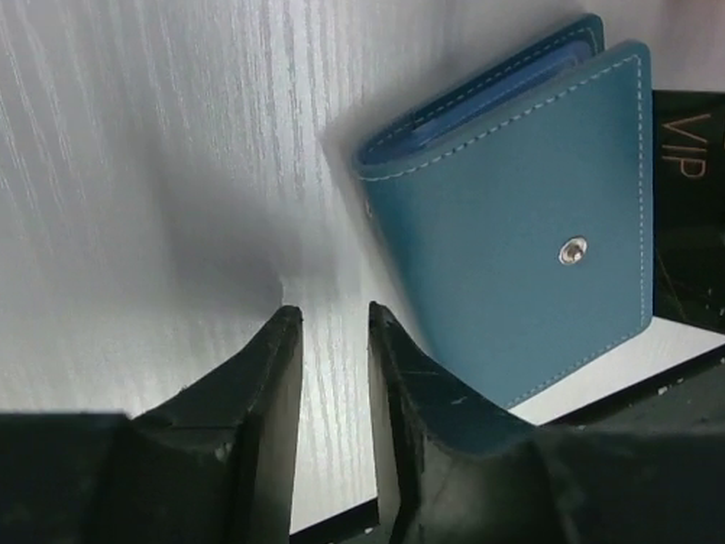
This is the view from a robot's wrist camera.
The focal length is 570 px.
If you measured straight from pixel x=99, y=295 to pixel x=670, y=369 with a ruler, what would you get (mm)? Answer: 268 mm
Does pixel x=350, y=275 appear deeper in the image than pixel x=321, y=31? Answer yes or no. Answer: Yes
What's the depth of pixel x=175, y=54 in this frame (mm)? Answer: 107 mm
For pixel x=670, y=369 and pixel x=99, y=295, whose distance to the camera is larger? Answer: Pixel x=670, y=369
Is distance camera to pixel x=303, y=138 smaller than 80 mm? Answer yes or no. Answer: No
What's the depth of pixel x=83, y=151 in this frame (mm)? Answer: 107 mm
